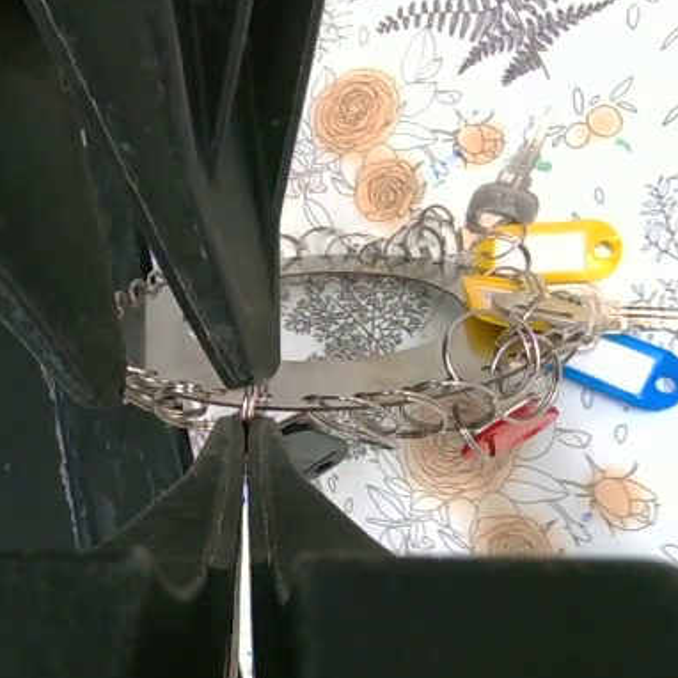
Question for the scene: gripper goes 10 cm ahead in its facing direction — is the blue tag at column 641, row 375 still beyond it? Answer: nope
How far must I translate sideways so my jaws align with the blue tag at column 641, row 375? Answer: 12.7 cm right
